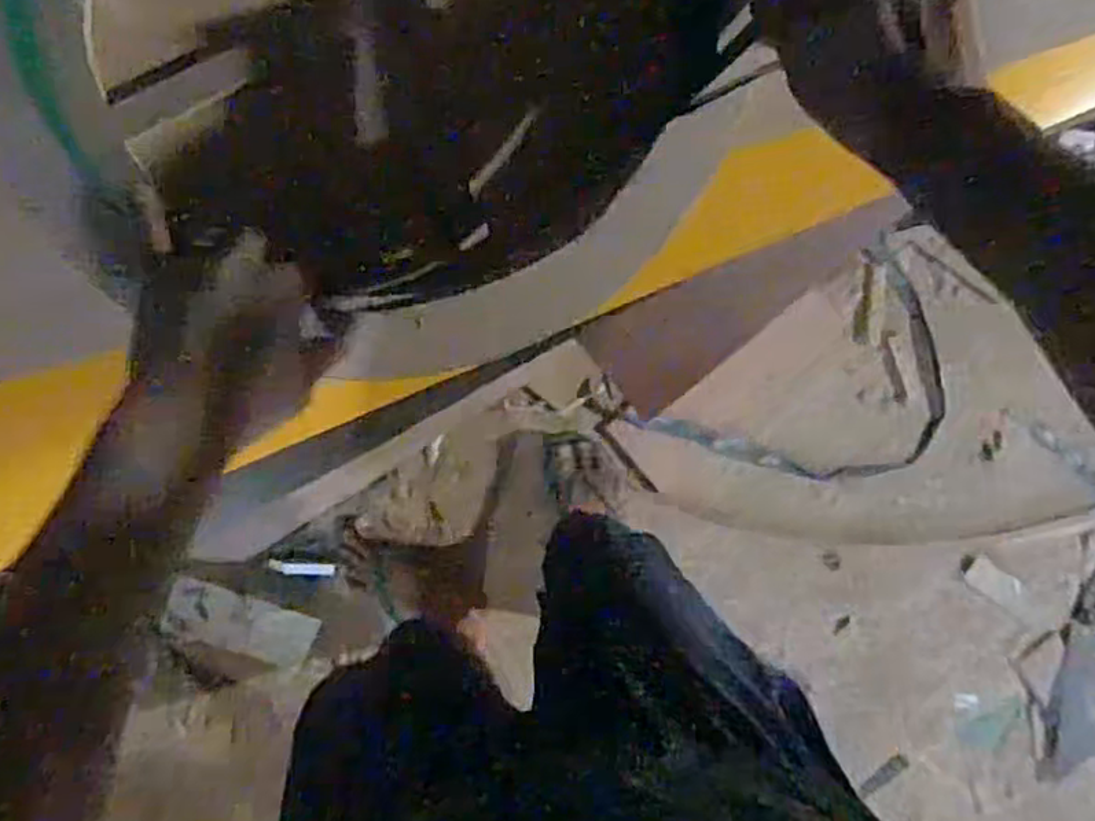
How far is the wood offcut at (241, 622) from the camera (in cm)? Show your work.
Edges: (165, 605), (309, 654)
Actual size ≈ 23.0 cm
Size in pixels = sqrt((309 - 165)^2 + (654 - 605)^2) = 152 px
Focal length ≈ 890 px
Depth = focal length * actual size / size in pixels = 890 * 23.0 / 152 = 134.7 cm
